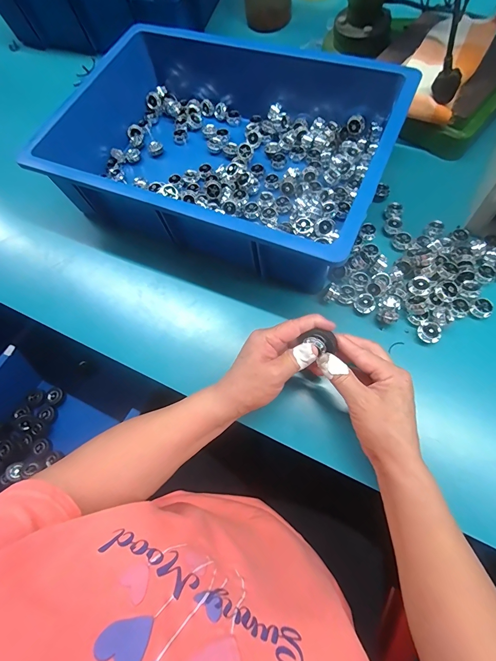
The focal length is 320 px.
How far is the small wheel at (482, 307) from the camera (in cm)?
38.8
